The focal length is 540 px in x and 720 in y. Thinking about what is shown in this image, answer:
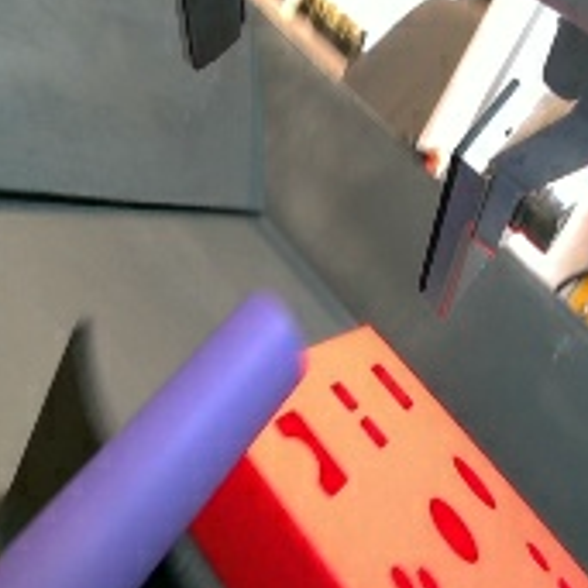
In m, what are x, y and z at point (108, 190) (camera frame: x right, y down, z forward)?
(-0.150, -0.063, 0.429)

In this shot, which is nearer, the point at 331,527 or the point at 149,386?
the point at 331,527

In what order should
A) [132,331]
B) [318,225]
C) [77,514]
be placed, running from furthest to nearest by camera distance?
[318,225] → [132,331] → [77,514]

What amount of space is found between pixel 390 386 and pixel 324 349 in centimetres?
7.0

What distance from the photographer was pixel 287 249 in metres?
0.619

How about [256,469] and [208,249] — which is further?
[208,249]

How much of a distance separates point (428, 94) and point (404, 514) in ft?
1.602

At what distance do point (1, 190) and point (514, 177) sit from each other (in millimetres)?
345

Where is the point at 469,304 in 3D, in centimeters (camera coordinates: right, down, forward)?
(18.2, 0.8, 55.7)

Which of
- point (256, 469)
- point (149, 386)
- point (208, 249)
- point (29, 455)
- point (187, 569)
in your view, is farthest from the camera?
point (208, 249)

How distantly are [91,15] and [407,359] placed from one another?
39.2cm

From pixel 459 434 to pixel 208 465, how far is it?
0.299 m

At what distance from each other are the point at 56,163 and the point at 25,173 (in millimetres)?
27

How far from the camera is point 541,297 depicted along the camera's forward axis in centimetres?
53.6

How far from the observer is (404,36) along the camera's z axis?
778 millimetres

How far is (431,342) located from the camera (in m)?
0.567

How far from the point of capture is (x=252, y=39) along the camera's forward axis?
65.4 cm

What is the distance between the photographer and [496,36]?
657 millimetres

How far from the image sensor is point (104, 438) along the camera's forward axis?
0.196 meters

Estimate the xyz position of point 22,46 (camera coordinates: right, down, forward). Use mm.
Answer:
(-193, -132, 370)

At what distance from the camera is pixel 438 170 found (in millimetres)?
617

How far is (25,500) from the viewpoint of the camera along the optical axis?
21.7 centimetres

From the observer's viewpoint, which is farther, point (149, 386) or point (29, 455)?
point (149, 386)
